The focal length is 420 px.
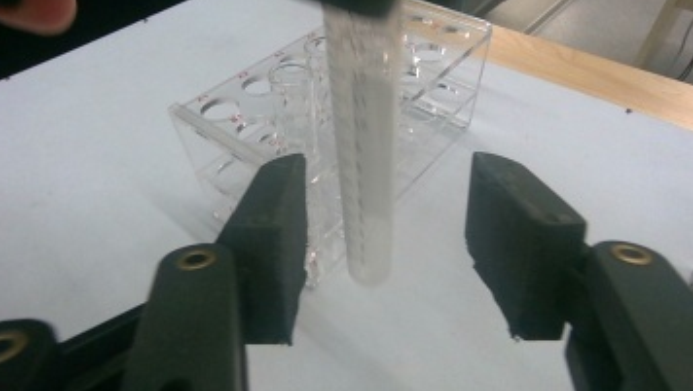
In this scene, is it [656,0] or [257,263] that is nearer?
[257,263]

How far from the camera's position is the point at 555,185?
0.24 metres

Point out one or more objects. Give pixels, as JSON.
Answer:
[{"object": "clear plastic rack", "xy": [291, 121]}]

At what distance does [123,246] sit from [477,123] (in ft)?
0.75

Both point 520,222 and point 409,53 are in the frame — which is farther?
point 409,53

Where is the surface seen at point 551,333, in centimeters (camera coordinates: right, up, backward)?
(4.1, -2.8, -8.3)

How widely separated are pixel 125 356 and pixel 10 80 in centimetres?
36.8

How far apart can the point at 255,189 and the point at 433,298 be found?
13.4cm

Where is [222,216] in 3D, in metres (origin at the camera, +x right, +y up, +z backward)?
(-0.067, -0.012, -0.231)

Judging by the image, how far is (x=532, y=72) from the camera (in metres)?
0.36

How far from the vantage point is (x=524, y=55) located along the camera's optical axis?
1.252ft

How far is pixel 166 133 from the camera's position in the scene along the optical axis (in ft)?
0.94

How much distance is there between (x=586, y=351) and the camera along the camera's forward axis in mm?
70

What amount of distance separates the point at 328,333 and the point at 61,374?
5.41 inches

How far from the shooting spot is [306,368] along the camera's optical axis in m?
0.18

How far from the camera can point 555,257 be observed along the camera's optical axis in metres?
0.08

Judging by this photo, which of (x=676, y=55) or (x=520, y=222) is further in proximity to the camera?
(x=676, y=55)

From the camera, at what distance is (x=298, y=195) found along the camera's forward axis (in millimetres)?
100
